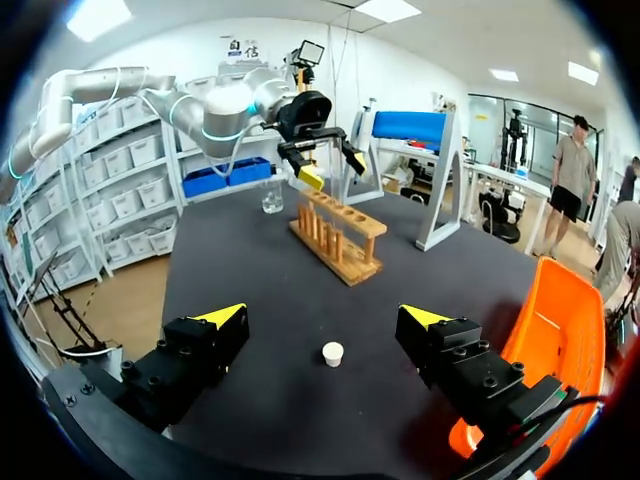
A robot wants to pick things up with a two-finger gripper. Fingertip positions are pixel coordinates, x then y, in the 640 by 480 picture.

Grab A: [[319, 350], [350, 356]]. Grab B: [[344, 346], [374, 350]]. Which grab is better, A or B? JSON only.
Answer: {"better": "A", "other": "finger_hits_object"}

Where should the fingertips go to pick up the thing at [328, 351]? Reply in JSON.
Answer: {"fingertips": [[314, 358], [352, 359]]}

